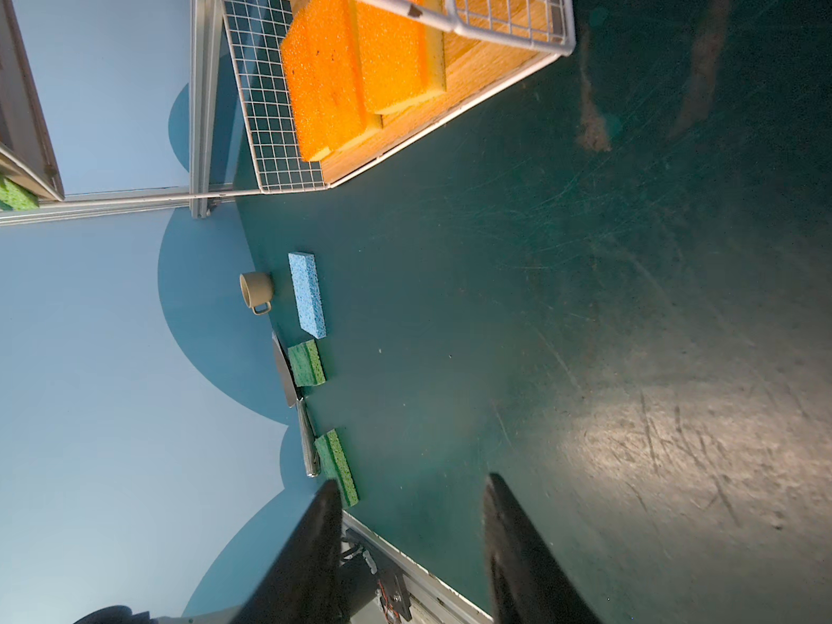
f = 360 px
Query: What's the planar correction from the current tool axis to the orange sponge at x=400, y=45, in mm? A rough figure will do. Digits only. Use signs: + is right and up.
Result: [-4, 122]
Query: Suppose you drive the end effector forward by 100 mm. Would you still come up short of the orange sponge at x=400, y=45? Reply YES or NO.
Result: YES
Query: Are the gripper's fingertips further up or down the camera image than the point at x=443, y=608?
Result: up
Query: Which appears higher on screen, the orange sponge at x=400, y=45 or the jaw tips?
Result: the orange sponge at x=400, y=45
